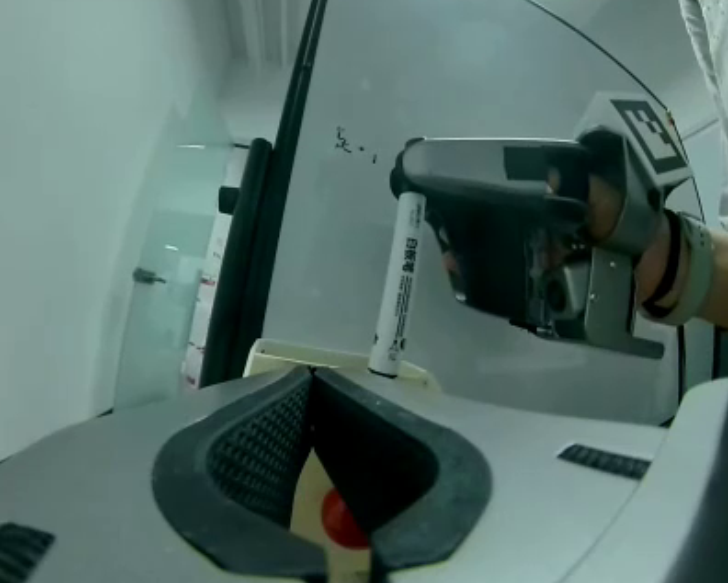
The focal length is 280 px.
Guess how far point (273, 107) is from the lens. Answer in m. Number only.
2.32
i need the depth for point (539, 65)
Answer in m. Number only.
0.38
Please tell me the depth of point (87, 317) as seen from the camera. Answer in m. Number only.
1.10
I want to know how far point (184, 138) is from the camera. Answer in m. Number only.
1.67
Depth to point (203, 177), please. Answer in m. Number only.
2.05
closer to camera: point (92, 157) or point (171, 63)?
point (92, 157)
